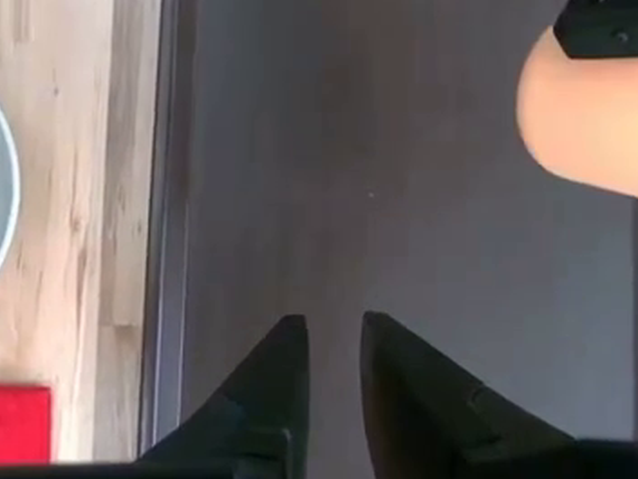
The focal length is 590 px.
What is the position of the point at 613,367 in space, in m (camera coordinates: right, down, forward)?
(0.199, 0.087, 0.412)

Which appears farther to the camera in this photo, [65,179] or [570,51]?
[65,179]

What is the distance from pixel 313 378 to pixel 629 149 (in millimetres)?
218

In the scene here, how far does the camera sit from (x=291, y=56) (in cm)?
37.3

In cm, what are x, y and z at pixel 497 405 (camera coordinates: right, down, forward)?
(2.1, 1.9, 7.0)

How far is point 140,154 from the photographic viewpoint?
34.9 cm

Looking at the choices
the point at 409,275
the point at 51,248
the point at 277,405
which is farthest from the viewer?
the point at 409,275

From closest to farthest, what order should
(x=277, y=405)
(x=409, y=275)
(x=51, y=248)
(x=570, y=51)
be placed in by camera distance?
(x=277, y=405), (x=570, y=51), (x=51, y=248), (x=409, y=275)

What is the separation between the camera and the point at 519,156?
1.331 ft

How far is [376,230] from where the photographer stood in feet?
1.246

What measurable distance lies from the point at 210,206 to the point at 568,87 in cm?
20.5

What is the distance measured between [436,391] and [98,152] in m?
0.315

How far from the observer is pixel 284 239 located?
36.5 cm

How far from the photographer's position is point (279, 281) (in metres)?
0.363

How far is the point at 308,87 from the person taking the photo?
37.4 cm

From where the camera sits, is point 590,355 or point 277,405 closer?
point 277,405

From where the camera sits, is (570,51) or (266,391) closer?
(266,391)

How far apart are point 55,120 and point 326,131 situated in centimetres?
16.6

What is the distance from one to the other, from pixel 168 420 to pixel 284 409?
297mm

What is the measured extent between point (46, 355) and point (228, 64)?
207 mm

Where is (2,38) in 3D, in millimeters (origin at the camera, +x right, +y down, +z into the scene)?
(-189, -120, 335)

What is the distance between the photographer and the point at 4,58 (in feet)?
1.098

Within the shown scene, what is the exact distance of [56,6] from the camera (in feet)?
1.127
